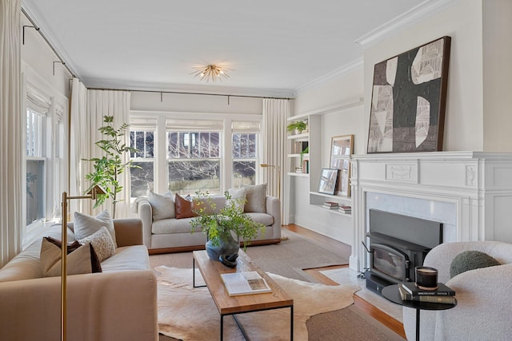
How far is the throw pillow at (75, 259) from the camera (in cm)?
219.7
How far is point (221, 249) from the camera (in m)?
3.086
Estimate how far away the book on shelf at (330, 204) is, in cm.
548.4
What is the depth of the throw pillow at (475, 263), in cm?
223.2
